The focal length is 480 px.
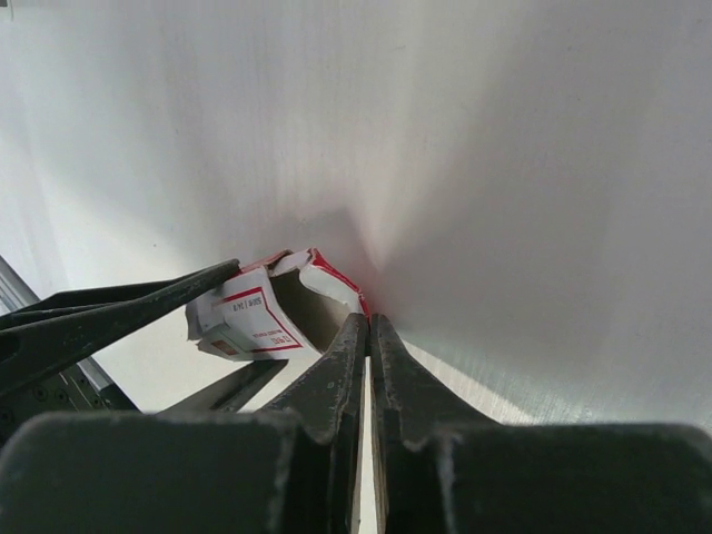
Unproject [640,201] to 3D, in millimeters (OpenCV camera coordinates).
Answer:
(55, -13, 90)

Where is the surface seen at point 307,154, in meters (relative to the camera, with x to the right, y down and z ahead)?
(-0.015, -0.035, 0.151)

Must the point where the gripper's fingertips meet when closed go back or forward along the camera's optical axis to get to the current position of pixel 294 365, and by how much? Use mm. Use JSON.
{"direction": "forward", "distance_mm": 53}

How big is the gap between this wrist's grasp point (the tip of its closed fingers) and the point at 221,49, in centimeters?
10.4

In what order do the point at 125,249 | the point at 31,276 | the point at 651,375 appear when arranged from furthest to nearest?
1. the point at 31,276
2. the point at 125,249
3. the point at 651,375

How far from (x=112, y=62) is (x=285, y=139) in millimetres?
120

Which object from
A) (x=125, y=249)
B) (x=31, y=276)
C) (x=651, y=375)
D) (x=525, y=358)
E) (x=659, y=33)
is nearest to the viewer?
(x=659, y=33)

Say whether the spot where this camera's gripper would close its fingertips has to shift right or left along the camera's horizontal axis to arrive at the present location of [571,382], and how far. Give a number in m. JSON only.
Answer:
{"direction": "right", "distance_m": 0.049}

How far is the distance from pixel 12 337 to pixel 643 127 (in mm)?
170

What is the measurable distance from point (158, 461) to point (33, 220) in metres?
0.479

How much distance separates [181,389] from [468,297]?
244 mm

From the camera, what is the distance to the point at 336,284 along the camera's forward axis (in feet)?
0.489

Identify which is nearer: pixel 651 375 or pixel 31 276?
pixel 651 375

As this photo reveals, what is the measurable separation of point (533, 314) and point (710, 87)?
0.058 metres

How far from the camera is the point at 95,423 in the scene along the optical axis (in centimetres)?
3.4

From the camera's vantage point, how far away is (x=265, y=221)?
0.591 ft

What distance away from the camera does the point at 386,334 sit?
0.122 meters

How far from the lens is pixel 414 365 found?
0.099 metres

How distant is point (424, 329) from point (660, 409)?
63 mm

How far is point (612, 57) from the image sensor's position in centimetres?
8.5

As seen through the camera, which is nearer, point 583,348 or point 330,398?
point 330,398

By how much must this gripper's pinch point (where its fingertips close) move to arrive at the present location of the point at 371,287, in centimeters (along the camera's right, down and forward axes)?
(0.1, -1.1, 0.2)

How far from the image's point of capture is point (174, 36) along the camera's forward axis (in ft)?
0.586

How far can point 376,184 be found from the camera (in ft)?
0.444

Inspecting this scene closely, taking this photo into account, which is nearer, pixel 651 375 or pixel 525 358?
pixel 651 375

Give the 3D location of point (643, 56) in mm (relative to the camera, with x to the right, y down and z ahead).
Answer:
(51, -37, 82)

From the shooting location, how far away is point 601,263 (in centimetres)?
9.9
